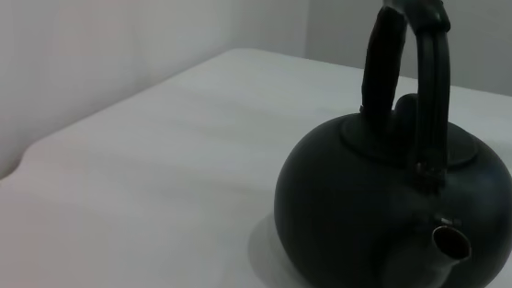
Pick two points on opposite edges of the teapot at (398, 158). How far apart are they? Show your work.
Real size ≈ 10.9 cm
Edges: (274, 208), (466, 132)
Size in pixels = √((466 - 274)² + (208 - 132)²) = 206 px
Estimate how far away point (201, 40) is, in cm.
66.0
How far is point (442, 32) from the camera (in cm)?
23.8
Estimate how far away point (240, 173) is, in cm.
43.6
